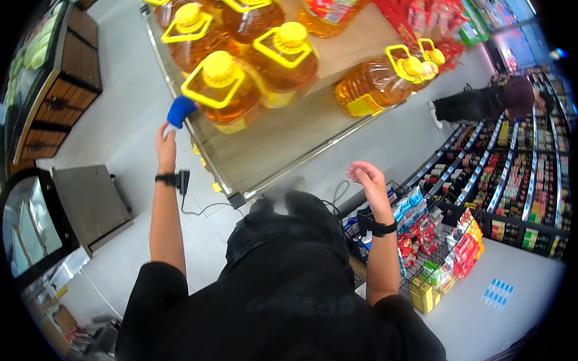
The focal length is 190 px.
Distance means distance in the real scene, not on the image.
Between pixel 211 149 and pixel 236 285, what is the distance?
1.423 feet

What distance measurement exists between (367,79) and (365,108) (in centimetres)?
10.4

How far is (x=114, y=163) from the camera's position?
4.126ft

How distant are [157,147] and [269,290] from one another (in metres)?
0.44

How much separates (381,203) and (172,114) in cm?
65.2

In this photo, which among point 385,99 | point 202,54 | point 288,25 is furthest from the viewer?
point 385,99

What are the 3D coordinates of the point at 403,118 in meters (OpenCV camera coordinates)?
(1.239, -0.647, 1.749)

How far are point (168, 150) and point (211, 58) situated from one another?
28.3cm

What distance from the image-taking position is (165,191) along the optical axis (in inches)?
15.27

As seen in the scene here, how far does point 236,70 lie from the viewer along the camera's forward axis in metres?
0.29

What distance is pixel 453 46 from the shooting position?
571mm

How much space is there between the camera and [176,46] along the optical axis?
0.31 m

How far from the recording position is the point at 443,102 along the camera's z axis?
1472mm

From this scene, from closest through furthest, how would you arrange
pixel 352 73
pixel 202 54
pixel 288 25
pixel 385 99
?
pixel 288 25
pixel 202 54
pixel 385 99
pixel 352 73

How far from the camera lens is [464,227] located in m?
0.75

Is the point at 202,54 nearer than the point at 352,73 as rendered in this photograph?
Yes

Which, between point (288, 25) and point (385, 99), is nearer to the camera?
point (288, 25)

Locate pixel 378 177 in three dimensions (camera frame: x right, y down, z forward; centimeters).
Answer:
(20.7, -0.4, 41.7)

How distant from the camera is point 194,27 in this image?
26.3 cm

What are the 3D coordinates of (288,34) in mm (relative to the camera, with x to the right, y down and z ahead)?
(-2, -259, 275)

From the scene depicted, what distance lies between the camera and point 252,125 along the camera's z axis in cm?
61.8

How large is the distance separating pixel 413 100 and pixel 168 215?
2.34 meters
